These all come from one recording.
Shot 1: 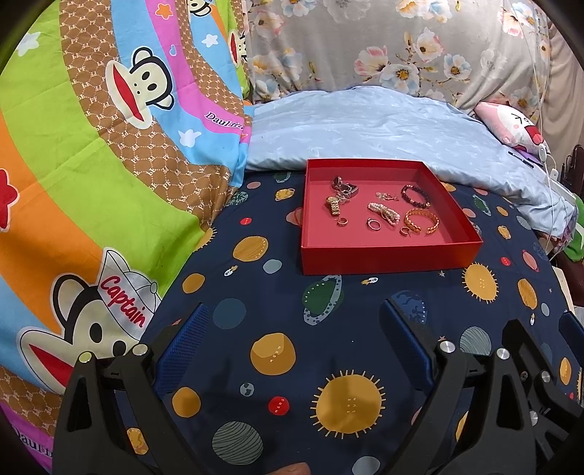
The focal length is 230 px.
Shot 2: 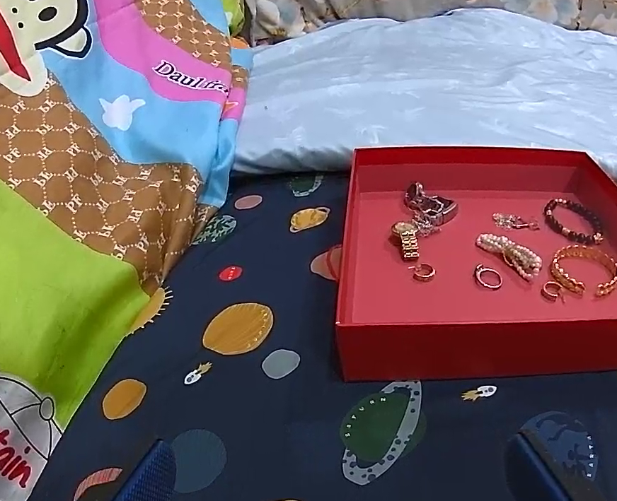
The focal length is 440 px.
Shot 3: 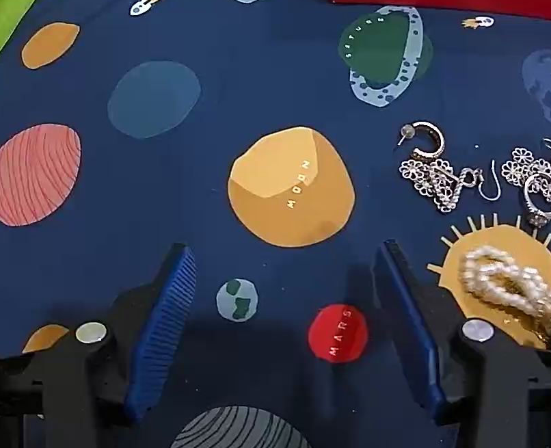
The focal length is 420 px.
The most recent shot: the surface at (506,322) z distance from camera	13cm
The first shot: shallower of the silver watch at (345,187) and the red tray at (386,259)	the red tray
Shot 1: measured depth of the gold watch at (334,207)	35cm
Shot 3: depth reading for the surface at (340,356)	13cm
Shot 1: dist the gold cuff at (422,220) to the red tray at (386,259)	15cm
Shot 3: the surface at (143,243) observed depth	14cm
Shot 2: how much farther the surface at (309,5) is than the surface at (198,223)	64cm
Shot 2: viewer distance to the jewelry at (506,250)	32cm
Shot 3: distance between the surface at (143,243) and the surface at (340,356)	8cm
